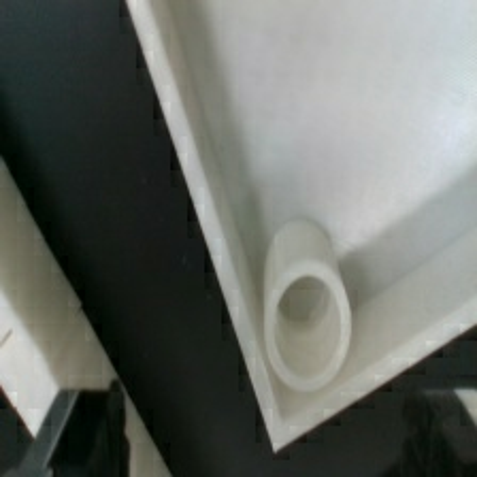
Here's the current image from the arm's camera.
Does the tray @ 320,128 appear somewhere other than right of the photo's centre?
no
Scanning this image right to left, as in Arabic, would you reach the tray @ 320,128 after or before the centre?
before
